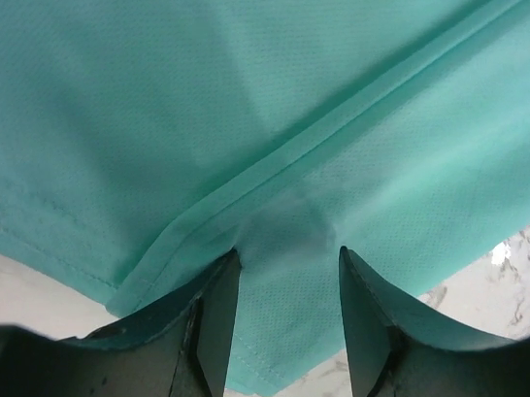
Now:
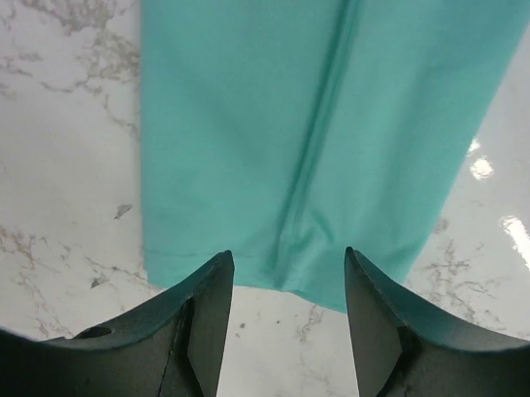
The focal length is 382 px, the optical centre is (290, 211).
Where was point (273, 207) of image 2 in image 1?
hidden
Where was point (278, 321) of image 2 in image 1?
out of view
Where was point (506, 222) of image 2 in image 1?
out of view
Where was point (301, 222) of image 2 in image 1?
hidden
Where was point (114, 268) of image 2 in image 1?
hidden
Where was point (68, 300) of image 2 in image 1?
out of view
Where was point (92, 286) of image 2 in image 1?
out of view
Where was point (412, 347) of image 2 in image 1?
on the gripper
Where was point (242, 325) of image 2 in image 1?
out of view
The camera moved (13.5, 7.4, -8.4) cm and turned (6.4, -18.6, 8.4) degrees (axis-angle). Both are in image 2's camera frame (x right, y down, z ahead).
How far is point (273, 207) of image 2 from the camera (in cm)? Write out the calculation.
Same point in image 1: hidden, so can't triangulate
Estimated depth ≈ 25.1 cm
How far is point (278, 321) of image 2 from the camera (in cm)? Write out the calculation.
Same point in image 1: out of view, so can't triangulate
Estimated depth ≈ 29.5 cm
